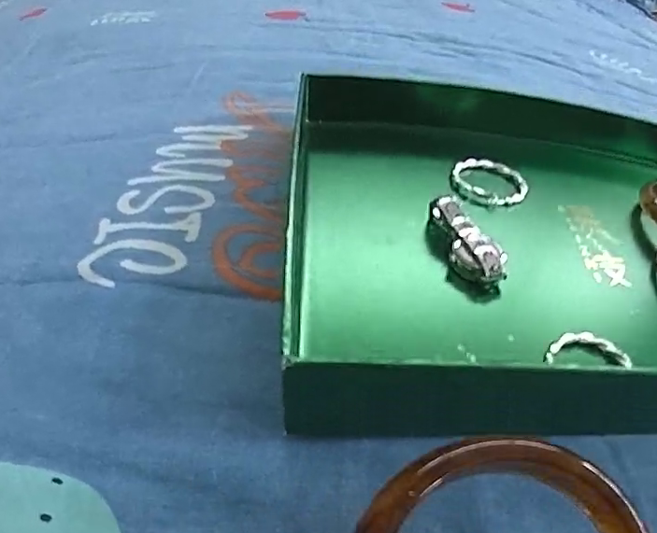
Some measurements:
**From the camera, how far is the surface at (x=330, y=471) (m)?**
It's roughly 0.167 m from the lens.

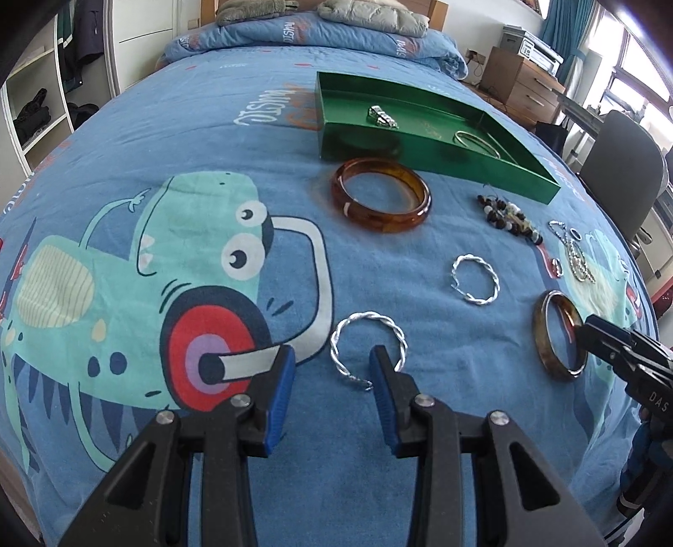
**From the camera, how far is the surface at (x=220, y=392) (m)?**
It's roughly 0.107 m from the lens.

